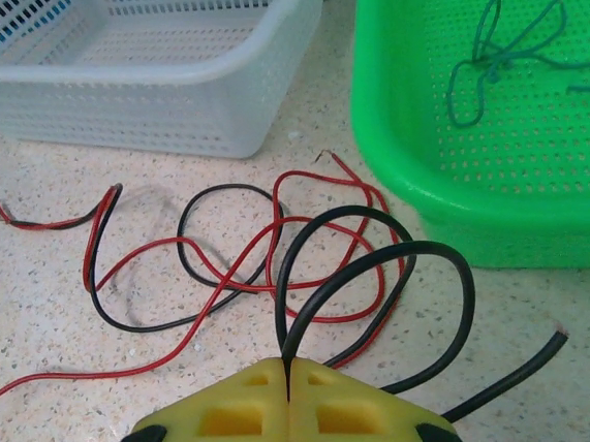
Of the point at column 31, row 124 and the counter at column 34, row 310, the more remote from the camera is the point at column 31, row 124.
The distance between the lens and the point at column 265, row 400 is 7.1 cm.
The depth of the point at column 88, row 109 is 28.0 cm.
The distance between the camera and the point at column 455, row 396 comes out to 19.1 cm.
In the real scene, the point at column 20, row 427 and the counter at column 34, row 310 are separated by 7.6 cm, point to point.
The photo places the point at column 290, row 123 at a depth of 32.8 cm.
